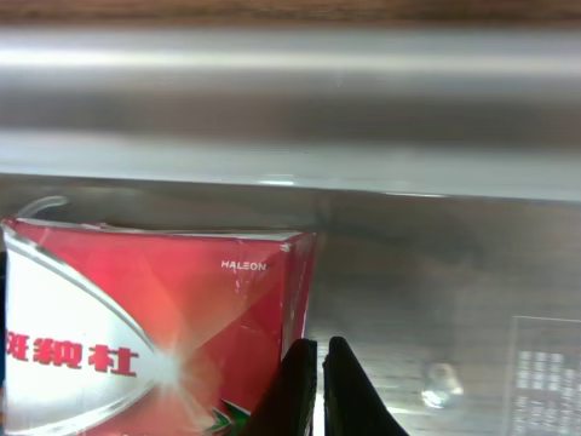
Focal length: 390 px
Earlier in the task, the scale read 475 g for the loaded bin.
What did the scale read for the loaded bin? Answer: 475 g
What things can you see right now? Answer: I can see a printed carton, black gripper fingers, a shiny metallic horizontal bar and a grey surface with a faint printed grid.
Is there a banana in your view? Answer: No, I don't see a banana.
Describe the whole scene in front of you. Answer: A red and white box with Chinese characters and the word HALEON stands at the left, next to my black gripper fingers at the bottom. A shiny silver bar runs across the upper part of the view, with a strip of brown above it. Behind the box is a grey surface, with a pale grid marking at the lower right.
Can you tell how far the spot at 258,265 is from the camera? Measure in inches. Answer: 3.4
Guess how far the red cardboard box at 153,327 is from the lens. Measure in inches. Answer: 3.5
